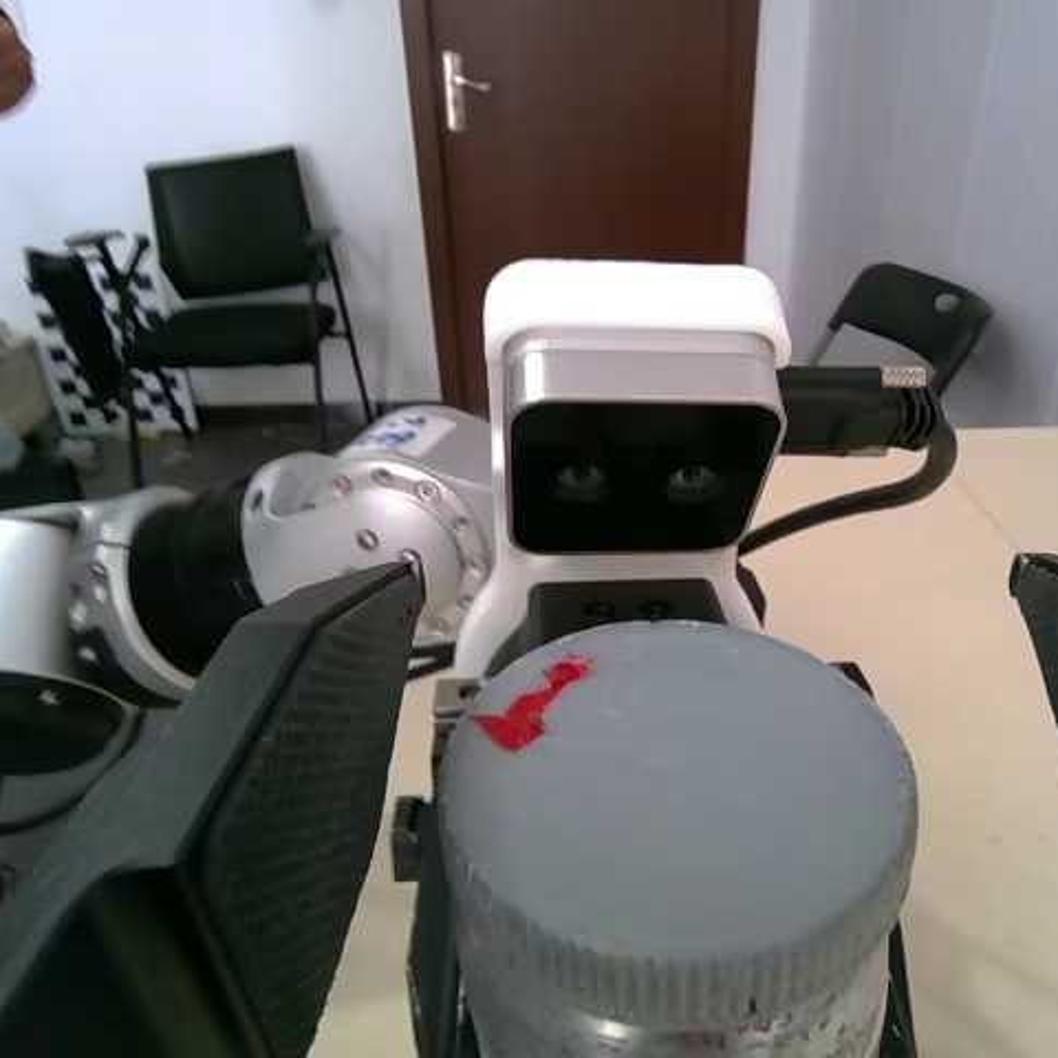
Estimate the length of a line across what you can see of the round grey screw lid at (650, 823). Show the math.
Physical size ≈ 4.2 cm
Endpoints: (444, 833), (915, 811)
Apparent size = √((915 − 444)² + (833 − 811)²) = 472 px
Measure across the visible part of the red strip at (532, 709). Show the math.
Physical size ≈ 1.2 cm
Endpoints: (489, 738), (591, 672)
Apparent size = √((591 − 489)² + (738 − 672)²) = 121 px
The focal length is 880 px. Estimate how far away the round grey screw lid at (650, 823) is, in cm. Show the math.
Depth = focal length × physical size / apparent size = 880 × 4.2 / 472 = 7.8 cm
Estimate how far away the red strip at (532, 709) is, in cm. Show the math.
Depth = focal length × physical size / apparent size = 880 × 1.2 / 121 = 8.7 cm
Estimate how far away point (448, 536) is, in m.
0.229
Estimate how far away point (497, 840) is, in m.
0.075
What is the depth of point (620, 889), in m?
0.070
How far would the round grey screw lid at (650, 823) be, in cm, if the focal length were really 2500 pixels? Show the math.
Depth = focal length × physical size / apparent size = 2500 × 4.2 / 472 = 22.2 cm
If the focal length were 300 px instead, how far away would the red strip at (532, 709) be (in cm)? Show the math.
Depth = focal length × physical size / apparent size = 300 × 1.2 / 121 = 3.0 cm
